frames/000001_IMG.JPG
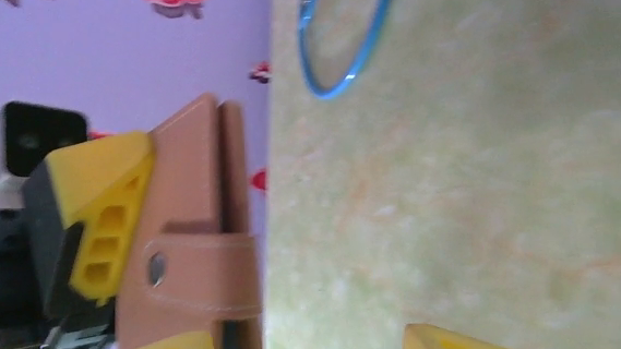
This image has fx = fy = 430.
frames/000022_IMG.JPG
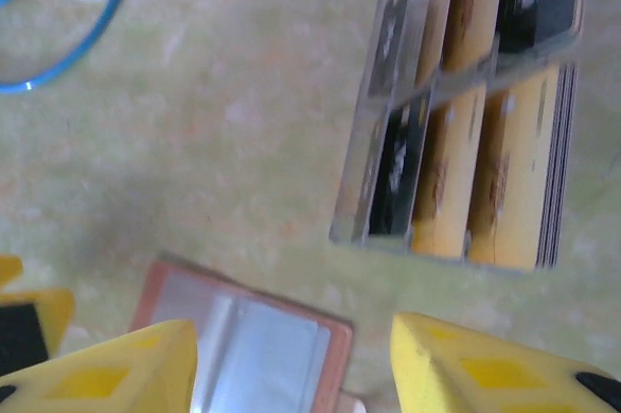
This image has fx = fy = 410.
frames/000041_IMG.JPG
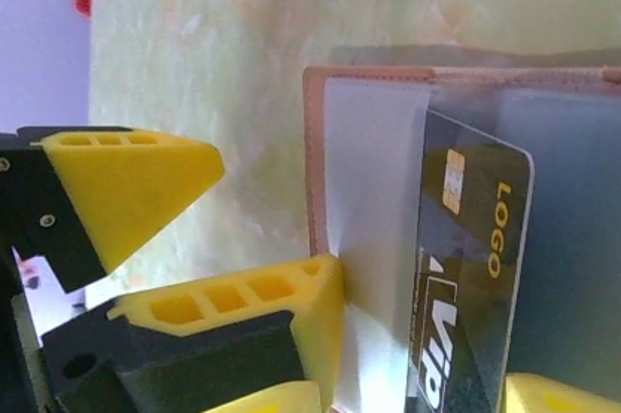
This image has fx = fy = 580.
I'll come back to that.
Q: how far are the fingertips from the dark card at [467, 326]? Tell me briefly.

23 mm from the fingertips.

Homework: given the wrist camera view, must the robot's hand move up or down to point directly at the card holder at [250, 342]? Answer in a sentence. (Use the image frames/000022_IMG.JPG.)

Nudge it down.

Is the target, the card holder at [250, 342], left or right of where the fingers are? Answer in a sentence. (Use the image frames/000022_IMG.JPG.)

The answer is left.

